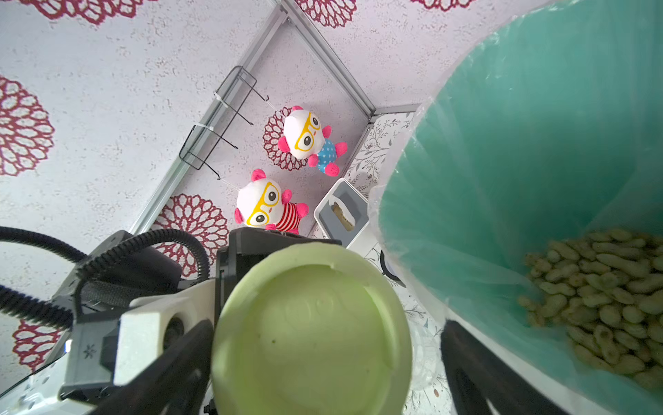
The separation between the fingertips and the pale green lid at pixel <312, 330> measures 0.5in.
